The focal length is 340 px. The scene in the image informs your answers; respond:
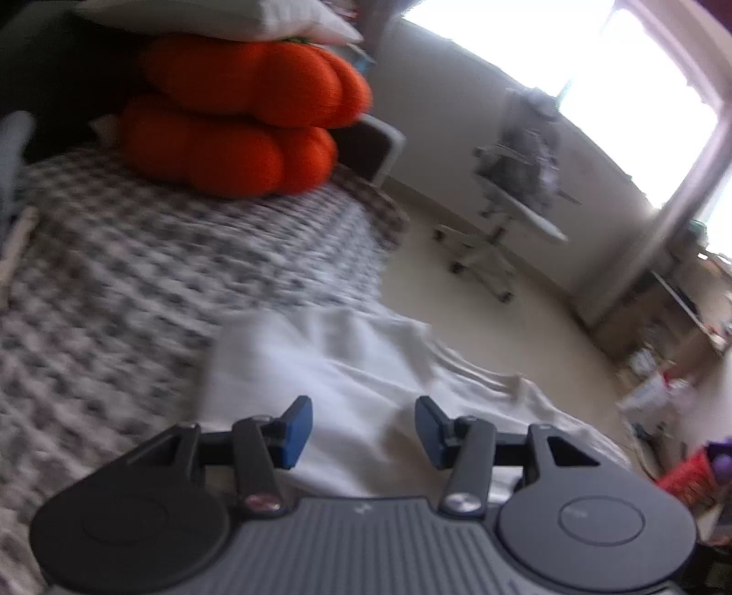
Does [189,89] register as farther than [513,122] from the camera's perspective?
No

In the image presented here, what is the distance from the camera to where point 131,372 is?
0.206 m

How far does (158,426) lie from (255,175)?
1.098 ft

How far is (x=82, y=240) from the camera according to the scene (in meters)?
0.241

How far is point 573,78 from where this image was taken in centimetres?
141.6

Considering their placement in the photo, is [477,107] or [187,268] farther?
[477,107]

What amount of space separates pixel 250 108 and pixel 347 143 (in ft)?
0.978

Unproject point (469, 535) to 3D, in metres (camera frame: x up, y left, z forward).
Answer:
(-0.039, -0.020, 0.052)

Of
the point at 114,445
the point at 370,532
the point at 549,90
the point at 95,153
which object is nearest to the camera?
the point at 370,532

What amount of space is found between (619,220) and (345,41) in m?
2.335

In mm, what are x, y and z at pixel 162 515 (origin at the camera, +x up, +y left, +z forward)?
(-38, 40, 52)

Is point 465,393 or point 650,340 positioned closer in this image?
point 465,393

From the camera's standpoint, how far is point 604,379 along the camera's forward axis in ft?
5.587

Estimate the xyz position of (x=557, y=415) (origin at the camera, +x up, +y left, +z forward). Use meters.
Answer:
(-0.111, -0.238, 0.359)

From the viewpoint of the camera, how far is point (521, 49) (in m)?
1.444

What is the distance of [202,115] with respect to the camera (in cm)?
35.9

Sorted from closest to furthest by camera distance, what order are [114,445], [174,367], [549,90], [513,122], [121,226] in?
[114,445] < [174,367] < [121,226] < [513,122] < [549,90]

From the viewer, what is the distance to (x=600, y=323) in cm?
204.2

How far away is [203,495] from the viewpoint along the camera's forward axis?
0.061 metres

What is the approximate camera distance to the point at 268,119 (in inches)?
15.29

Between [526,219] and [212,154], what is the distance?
4.665ft

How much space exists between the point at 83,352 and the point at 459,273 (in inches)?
64.55

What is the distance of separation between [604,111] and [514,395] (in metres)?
2.377
